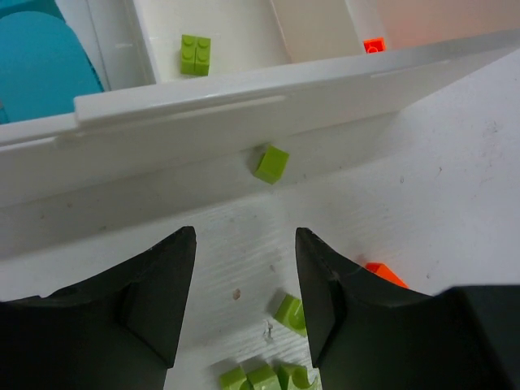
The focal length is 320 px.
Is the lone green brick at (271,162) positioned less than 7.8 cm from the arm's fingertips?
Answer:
yes
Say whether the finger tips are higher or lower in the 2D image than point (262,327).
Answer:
higher
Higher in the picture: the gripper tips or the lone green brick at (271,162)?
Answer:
the lone green brick at (271,162)
